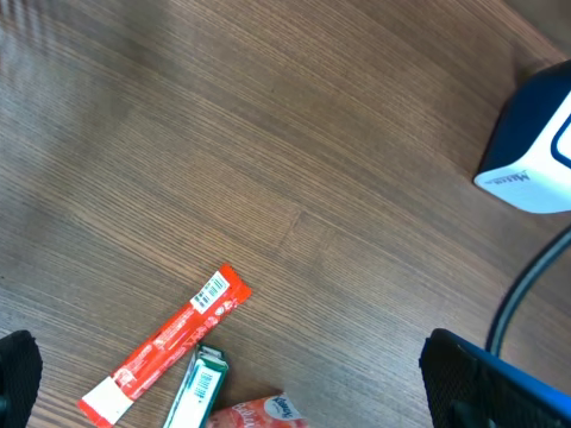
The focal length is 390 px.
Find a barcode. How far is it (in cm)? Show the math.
Position in the image: (217, 284)
Endpoints: (195, 306), (224, 278)
Size in pixels = √((224 - 195)² + (306 - 278)²) = 40 px
Actual size ≈ 3.2 cm
Depth = focal length · actual size / size in pixels = 390 · 3.2 / 40 = 31.2 cm
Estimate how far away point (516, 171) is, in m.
0.326
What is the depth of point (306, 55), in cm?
33.3
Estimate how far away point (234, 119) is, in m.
0.320
